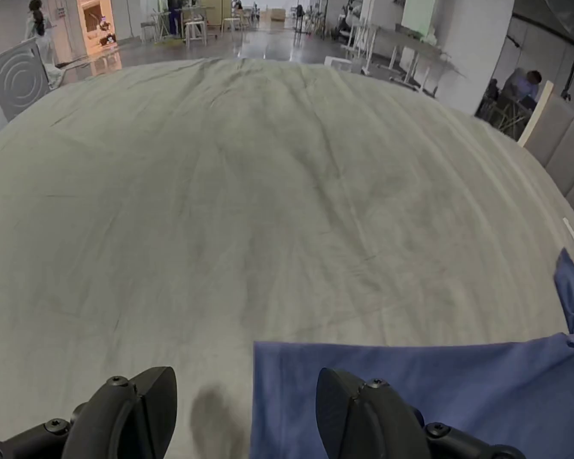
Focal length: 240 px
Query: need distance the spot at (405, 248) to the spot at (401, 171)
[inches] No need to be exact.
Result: 5 in
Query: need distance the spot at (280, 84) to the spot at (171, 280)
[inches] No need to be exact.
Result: 18 in
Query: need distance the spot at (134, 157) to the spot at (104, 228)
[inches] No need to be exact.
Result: 4 in
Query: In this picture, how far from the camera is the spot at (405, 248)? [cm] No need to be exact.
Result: 20 cm
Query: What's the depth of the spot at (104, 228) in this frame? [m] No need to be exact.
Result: 0.17 m
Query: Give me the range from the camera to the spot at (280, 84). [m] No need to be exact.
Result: 0.44 m
